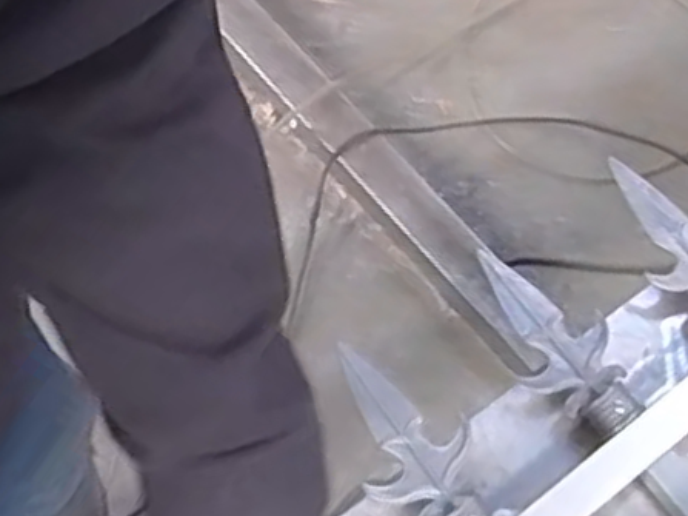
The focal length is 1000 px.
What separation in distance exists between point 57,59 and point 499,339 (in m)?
1.051

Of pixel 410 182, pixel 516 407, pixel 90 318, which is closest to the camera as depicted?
pixel 90 318

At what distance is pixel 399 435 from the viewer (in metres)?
0.687

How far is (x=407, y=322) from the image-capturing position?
1.428 metres

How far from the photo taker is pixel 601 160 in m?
1.479

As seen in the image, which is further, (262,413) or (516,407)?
(516,407)

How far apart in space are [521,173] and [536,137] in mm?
63

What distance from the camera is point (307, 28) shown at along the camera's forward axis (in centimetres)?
161.2

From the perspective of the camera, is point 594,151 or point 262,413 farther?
point 594,151

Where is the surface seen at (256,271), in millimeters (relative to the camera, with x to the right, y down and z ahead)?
(-39, 6, 464)

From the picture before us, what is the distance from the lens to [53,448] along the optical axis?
640 millimetres

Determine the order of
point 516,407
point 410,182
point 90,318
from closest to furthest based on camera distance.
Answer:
1. point 90,318
2. point 516,407
3. point 410,182

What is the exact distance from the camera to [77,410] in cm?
64.7

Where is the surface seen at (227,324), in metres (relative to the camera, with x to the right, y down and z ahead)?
(-0.052, 0.030, 0.456)

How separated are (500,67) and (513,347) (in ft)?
1.533

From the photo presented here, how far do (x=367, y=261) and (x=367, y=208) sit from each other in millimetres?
79

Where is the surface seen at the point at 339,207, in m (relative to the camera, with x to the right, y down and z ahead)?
(-0.005, -0.074, 1.473)

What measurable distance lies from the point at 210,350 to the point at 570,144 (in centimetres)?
114.1

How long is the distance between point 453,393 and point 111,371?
0.951 metres

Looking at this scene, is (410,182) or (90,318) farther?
(410,182)

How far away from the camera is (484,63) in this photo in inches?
60.82

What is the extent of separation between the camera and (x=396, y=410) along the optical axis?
27.25 inches

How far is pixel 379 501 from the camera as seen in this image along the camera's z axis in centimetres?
67.5
